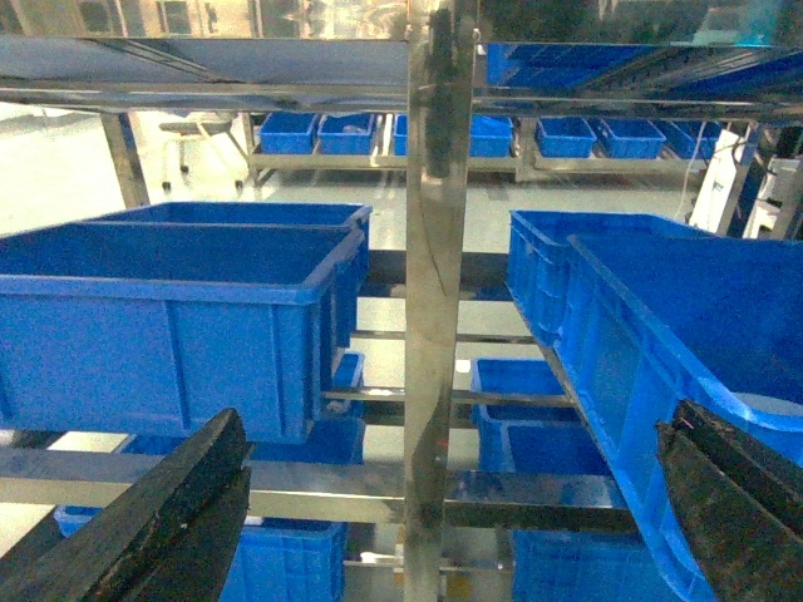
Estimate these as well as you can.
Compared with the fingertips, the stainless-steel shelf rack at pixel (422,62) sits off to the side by 2 mm to the left.
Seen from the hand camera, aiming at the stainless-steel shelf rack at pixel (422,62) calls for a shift up.
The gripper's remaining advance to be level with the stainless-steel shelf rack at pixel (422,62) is 237 mm.
